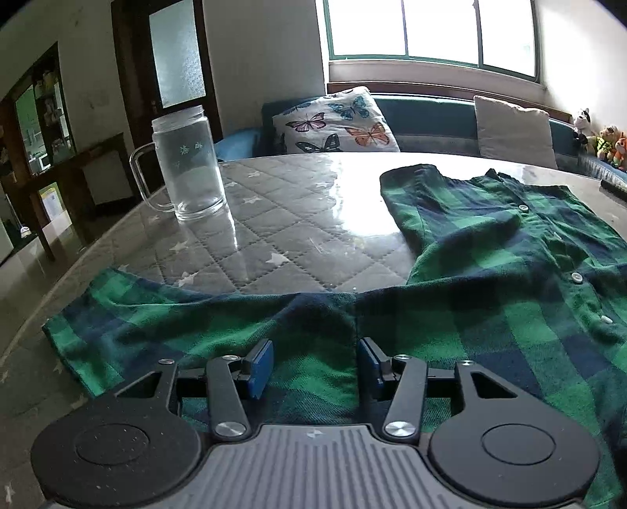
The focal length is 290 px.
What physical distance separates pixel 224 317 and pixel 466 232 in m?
0.222

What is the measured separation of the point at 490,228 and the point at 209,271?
0.276m

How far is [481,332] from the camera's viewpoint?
15.9cm

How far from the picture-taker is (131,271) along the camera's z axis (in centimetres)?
27.3

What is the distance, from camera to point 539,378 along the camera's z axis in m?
0.125

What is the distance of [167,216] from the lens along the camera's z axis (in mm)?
380

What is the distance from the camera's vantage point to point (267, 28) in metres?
1.387

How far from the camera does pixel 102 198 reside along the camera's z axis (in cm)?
227.4

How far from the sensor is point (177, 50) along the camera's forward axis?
1704 millimetres

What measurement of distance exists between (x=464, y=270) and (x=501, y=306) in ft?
0.163

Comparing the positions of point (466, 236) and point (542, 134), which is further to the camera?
point (542, 134)

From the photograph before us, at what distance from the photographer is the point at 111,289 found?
0.238 metres

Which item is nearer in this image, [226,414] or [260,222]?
[226,414]

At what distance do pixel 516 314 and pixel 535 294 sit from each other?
41 millimetres

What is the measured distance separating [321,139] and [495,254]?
135.1 centimetres

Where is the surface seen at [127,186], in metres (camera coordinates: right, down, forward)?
(-1.729, -0.814, 2.189)

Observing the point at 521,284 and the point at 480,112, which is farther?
the point at 480,112

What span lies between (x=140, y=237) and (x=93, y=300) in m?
0.133

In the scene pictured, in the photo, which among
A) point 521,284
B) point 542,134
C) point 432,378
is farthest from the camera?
point 542,134

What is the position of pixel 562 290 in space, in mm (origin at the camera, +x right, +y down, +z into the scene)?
(215, 13, 187)

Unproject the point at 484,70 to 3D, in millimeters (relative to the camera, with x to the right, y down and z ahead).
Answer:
(1473, -1796, 1754)

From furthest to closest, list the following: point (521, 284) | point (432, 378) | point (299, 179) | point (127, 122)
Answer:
point (127, 122) > point (299, 179) > point (521, 284) > point (432, 378)

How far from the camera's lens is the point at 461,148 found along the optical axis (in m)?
1.581
